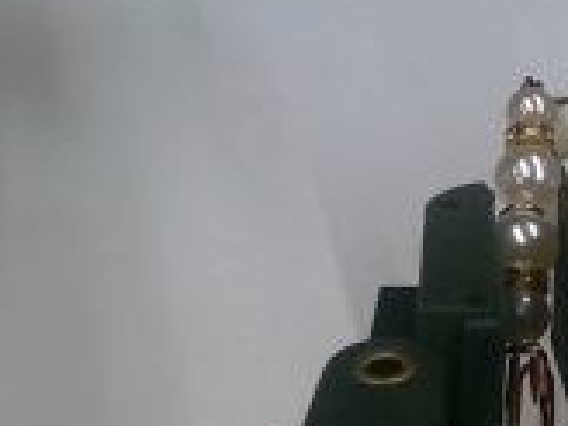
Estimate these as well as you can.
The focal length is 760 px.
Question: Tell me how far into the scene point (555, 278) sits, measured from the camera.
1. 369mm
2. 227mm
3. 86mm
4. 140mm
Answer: 3

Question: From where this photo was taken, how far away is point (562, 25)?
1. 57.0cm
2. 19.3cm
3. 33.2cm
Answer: 3

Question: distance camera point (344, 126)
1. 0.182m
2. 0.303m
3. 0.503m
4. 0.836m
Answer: 2

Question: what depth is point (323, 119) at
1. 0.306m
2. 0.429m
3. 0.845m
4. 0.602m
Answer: 1

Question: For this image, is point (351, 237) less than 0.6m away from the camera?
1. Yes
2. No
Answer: 1

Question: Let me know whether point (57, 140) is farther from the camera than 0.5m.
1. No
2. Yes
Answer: 1

